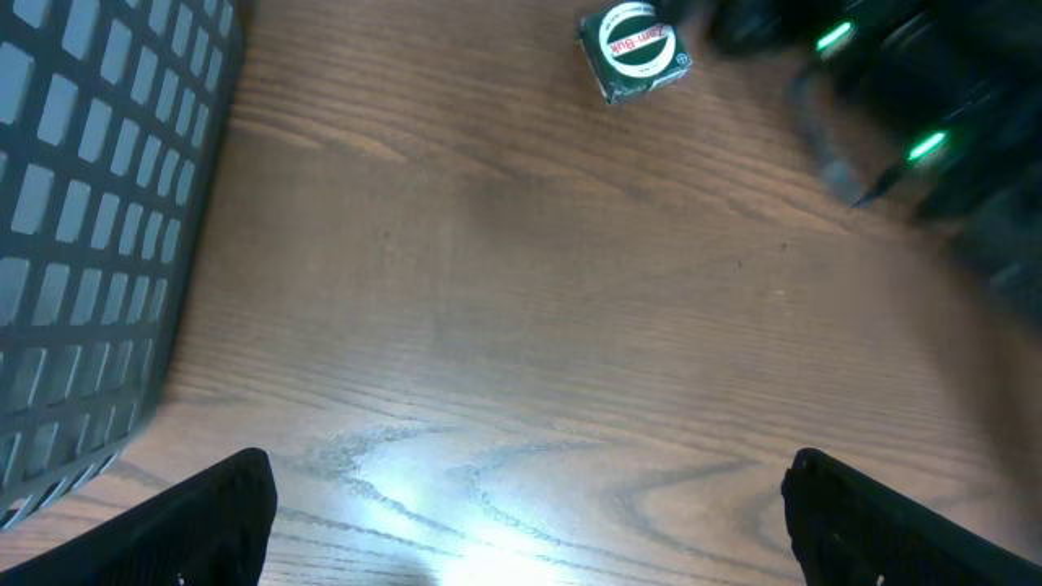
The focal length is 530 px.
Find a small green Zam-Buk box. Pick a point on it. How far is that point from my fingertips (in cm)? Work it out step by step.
Where the fingertips would meet: at (520, 480), depth ≈ 9.5 cm
Small green Zam-Buk box: at (630, 46), depth ≈ 37.6 cm
Forward = object depth - fingertip depth = 37.6 - 9.5 = 28.1 cm
Right of the fingertips ≈ 7.6 cm
Down from the fingertips ≈ -21.0 cm
Total distance = √(forward² + right² + down²) = √(28.1² + 7.6² + (-21.0)²) = 35.9 cm
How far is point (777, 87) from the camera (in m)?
0.413
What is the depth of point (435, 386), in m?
0.376
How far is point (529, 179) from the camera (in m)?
0.391
